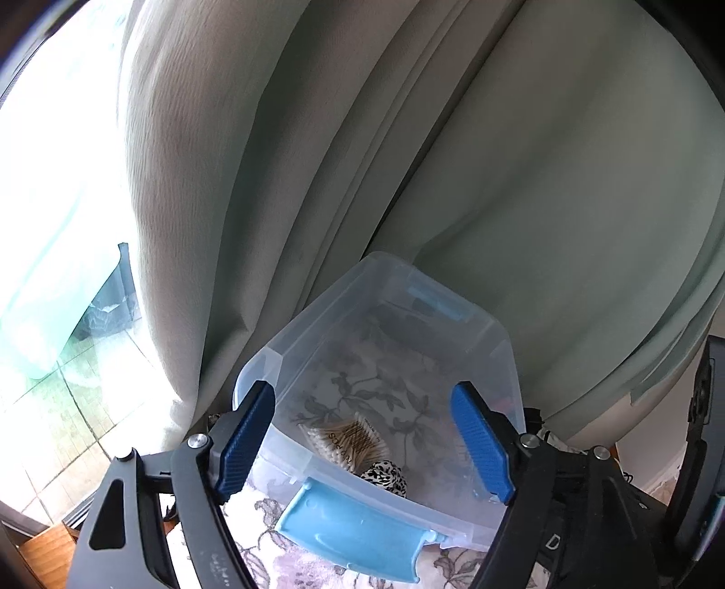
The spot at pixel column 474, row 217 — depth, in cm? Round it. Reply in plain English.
Along the camera's viewing axis, the spot at pixel column 474, row 217 is 38 centimeters out.
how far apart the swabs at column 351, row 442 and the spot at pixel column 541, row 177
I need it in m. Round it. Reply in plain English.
The swabs at column 351, row 442 and the spot at pixel column 541, row 177 are 0.43 meters apart.
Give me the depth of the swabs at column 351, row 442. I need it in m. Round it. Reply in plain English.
The swabs at column 351, row 442 appears at a camera distance of 0.28 meters.
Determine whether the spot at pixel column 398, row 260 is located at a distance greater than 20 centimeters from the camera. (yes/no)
yes
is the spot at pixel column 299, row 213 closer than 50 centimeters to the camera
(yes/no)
yes
